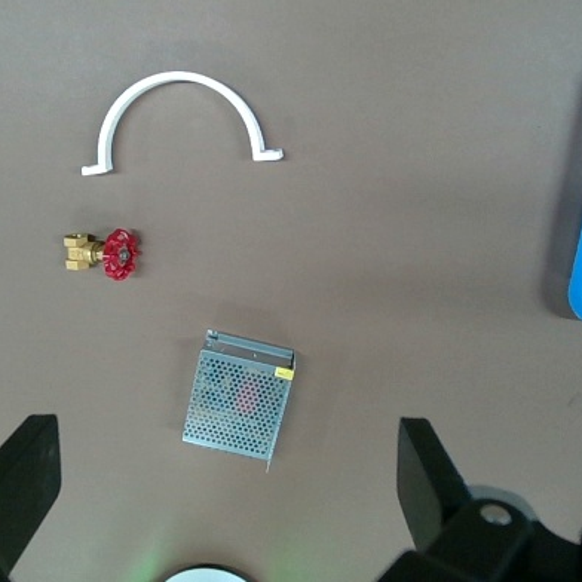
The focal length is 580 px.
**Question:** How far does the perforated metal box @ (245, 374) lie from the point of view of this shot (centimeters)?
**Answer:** approx. 59.4 centimeters

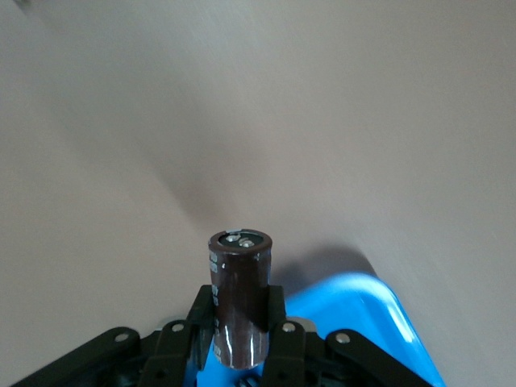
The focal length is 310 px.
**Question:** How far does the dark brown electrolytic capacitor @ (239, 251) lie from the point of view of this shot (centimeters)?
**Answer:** approx. 13.4 centimeters

